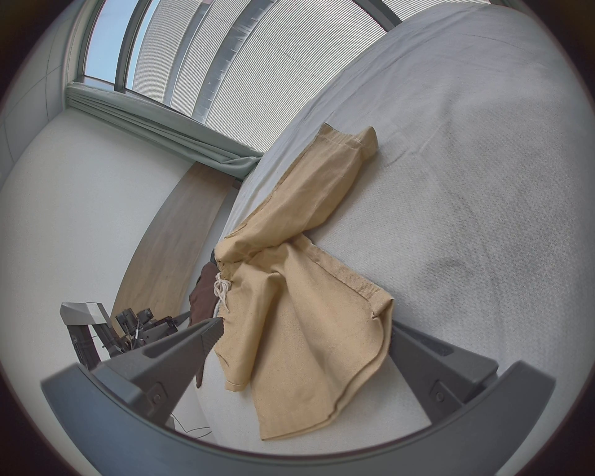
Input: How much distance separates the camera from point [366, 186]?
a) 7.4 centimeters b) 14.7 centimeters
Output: b
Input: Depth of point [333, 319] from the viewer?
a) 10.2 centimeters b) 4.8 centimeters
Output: a
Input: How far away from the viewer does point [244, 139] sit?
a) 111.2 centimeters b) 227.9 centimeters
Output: a
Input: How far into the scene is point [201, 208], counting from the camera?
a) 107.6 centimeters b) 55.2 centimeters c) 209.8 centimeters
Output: a
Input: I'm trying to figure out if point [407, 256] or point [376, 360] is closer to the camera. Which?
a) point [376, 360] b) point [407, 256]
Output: a
